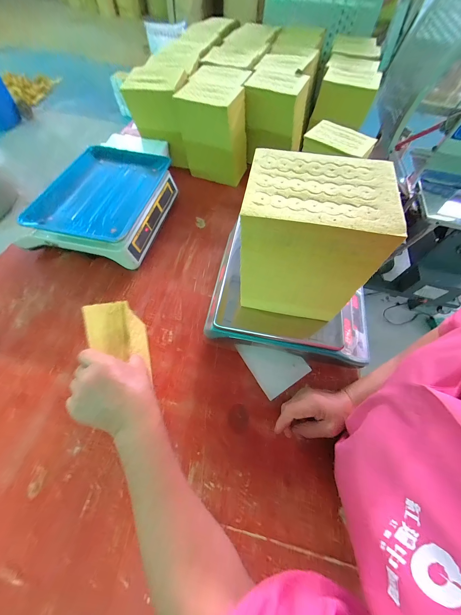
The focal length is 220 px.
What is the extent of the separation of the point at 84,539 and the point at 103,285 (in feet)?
1.490

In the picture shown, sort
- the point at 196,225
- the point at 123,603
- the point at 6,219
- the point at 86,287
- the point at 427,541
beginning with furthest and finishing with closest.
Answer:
the point at 6,219 → the point at 196,225 → the point at 86,287 → the point at 123,603 → the point at 427,541

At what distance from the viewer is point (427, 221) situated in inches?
34.59

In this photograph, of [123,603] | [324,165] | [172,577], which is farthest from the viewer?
[123,603]

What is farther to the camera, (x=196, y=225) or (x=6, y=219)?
(x=6, y=219)

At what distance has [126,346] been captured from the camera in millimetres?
341

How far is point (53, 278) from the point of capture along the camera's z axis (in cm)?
51.8

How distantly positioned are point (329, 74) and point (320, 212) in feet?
2.683

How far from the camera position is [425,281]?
3.908 ft

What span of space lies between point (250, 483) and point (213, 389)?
0.534ft

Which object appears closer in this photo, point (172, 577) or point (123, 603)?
point (172, 577)

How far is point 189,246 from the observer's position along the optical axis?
0.586 m

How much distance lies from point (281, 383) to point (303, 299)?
0.194 meters

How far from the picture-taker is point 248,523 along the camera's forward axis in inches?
13.20

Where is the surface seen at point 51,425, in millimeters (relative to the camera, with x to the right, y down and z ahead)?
(-317, 209, 383)

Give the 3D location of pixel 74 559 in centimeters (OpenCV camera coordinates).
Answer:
(-22.5, 36.2, 31.1)

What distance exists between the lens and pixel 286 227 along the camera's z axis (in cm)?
22.1

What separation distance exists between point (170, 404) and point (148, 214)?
0.451m

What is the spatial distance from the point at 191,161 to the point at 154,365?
2.083 ft

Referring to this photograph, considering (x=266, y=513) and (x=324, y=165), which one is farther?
(x=266, y=513)

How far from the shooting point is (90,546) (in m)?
0.318

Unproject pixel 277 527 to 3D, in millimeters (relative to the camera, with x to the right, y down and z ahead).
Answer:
(73, 341, 335)

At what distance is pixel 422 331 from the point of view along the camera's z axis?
1.462 m
